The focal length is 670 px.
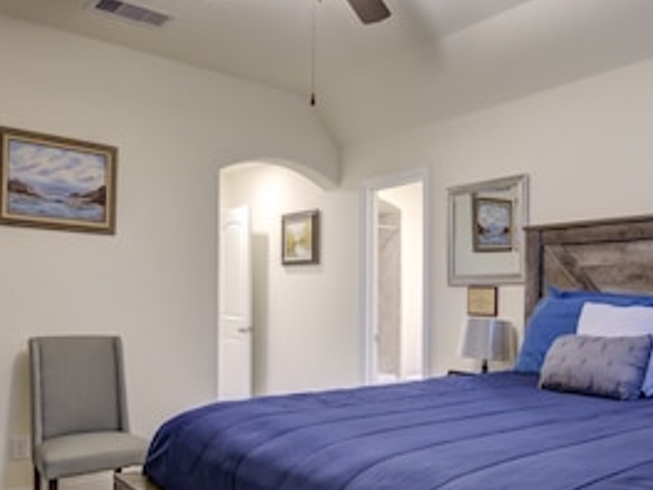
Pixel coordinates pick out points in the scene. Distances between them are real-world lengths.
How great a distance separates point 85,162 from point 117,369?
1210mm

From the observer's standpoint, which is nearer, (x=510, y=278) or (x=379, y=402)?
(x=379, y=402)

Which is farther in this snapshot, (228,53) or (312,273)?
(312,273)

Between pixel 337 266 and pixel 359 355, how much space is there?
750mm

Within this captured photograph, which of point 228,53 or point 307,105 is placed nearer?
point 228,53

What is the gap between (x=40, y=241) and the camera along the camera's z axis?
3.90m

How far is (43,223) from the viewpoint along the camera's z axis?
389 cm

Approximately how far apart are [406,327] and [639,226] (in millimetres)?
3812

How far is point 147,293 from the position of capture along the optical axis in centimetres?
424

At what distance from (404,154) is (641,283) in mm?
2061

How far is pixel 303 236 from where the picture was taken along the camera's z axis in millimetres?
5706

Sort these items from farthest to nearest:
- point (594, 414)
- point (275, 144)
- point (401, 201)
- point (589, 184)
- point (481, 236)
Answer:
1. point (401, 201)
2. point (275, 144)
3. point (481, 236)
4. point (589, 184)
5. point (594, 414)

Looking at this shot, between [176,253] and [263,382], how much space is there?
2.21m

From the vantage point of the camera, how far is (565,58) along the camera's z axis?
3.51m

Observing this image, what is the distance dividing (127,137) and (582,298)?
9.19ft

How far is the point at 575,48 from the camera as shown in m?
3.43

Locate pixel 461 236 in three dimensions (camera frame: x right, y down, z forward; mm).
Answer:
(881, -45, 4241)

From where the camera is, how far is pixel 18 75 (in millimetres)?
3875

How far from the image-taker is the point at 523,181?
3857 mm

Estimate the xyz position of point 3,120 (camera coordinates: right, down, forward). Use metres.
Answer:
(-1.70, -0.65, 3.81)

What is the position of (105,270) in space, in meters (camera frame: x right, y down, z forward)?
(-1.29, 0.17, 4.10)

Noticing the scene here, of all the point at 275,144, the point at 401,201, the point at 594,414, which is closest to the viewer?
the point at 594,414

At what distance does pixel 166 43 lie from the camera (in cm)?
412
